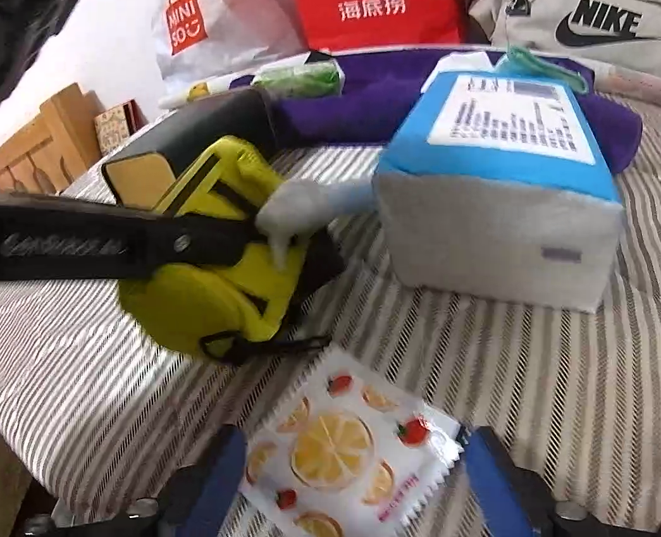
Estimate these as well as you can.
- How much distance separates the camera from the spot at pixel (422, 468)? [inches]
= 4.3
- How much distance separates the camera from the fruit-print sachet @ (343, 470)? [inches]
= 4.5
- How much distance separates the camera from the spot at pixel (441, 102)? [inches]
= 6.9
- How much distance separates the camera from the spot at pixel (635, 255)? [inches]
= 6.1
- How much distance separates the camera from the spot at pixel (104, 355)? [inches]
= 7.3
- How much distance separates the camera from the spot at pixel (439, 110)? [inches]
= 6.5
